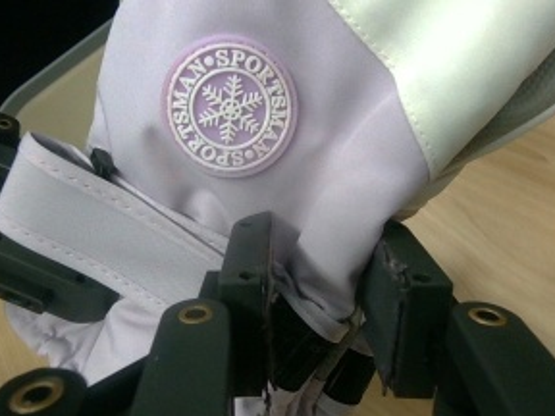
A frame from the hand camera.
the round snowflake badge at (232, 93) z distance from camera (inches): 3.3
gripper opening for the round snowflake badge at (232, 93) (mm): 27
